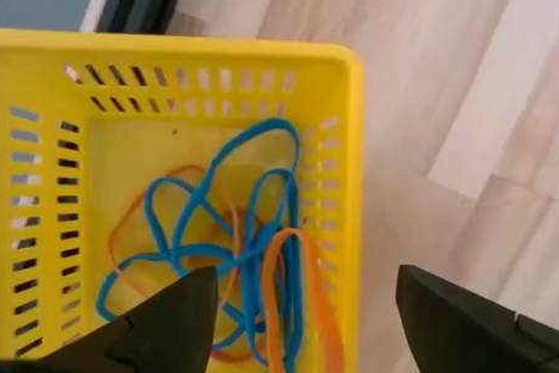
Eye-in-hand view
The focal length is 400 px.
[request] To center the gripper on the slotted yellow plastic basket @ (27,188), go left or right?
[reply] I'd say left.
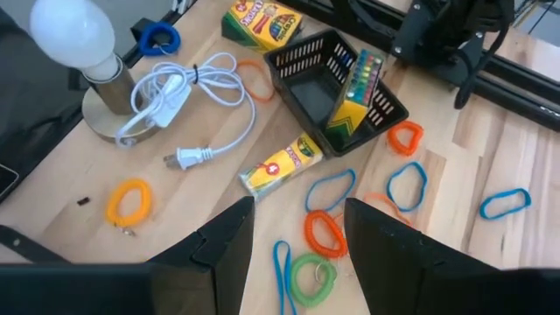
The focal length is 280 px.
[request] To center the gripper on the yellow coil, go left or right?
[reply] I'd say left.
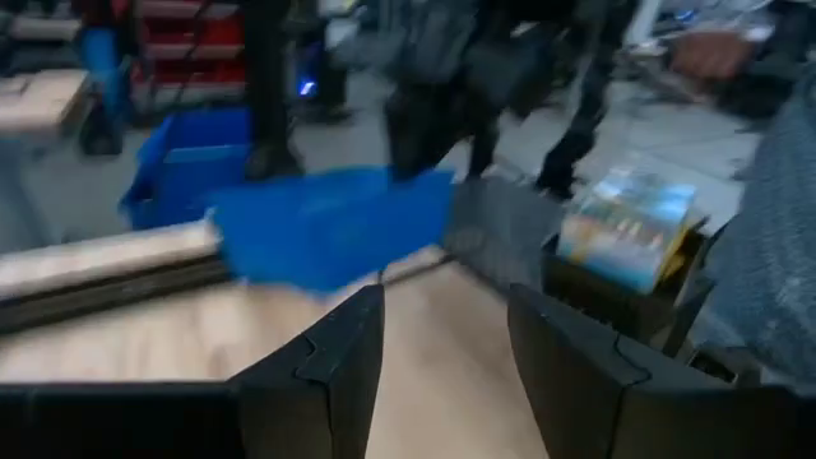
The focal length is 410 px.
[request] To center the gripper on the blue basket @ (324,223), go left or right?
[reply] I'd say left.
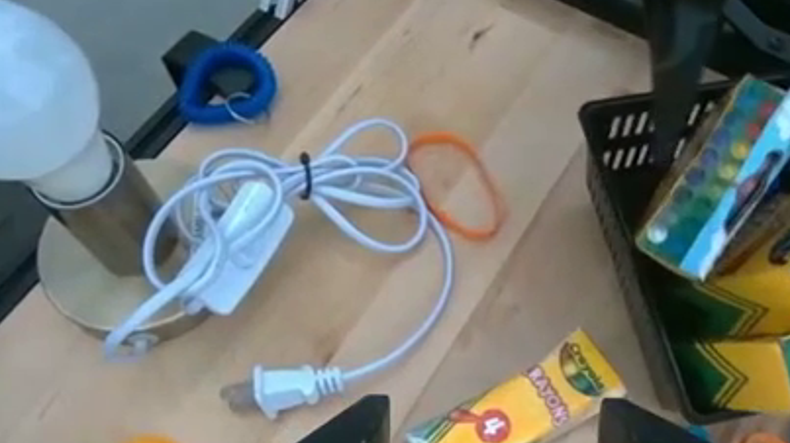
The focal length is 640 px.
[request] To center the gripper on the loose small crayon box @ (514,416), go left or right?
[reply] I'd say right.
